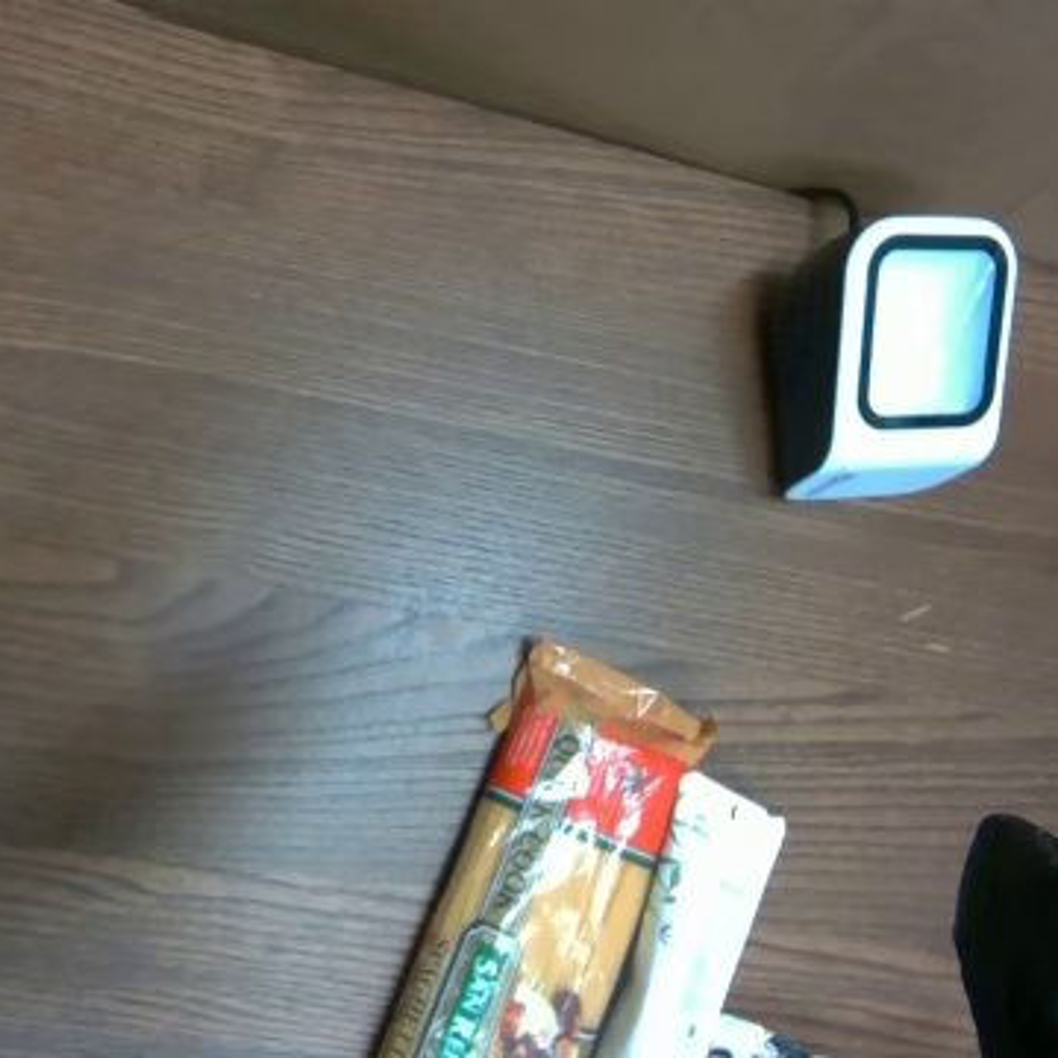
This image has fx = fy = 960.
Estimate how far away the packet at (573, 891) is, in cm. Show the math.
Real span ~ 8.2 cm
Edges: (462, 848), (640, 918)
Span in the image = sqrt((640 - 462)**2 + (918 - 848)**2) = 191 px
Depth = focal length * real span / span in the image = 960 * 8.2 / 191 = 41.2 cm
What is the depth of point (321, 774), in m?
0.42
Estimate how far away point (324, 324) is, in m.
0.45
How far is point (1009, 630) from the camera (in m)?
0.51
